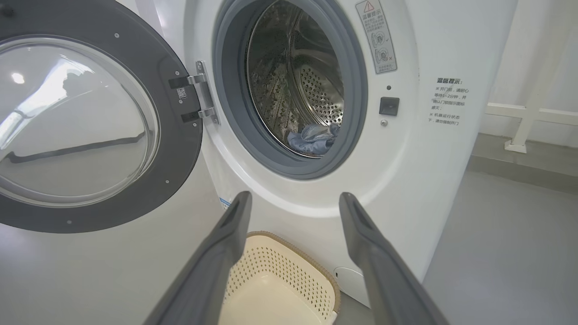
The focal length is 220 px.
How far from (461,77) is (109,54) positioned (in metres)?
0.52

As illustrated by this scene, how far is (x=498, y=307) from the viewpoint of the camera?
0.47m

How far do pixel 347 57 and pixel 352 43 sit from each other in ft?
0.05

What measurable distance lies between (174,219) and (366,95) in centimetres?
83.2

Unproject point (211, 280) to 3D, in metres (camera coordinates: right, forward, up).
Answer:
(-0.022, 0.065, -0.029)

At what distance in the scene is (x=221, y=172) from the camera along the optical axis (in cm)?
61.1

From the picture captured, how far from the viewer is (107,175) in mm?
445

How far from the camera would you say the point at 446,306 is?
19.21 inches

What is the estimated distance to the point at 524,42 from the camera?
0.80 meters

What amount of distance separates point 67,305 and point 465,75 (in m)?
0.96

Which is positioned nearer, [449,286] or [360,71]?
[360,71]

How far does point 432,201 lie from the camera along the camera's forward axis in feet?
0.91

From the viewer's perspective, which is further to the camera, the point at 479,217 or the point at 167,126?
the point at 479,217

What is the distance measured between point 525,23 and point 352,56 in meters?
1.07

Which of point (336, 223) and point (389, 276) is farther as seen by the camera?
point (336, 223)

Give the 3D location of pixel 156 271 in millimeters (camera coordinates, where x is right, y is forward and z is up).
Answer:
(-391, 660, -274)

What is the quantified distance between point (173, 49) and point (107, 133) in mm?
226

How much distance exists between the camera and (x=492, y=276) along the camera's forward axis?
1.758 feet

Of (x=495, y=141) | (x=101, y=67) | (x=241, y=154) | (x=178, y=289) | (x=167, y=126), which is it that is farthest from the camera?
(x=495, y=141)

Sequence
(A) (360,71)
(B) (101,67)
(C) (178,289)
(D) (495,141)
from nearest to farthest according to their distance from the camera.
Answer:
1. (C) (178,289)
2. (A) (360,71)
3. (B) (101,67)
4. (D) (495,141)

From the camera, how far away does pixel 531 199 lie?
2.445 ft

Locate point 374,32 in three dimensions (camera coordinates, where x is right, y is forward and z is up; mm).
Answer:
(98, 245, 167)

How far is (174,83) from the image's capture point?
451mm
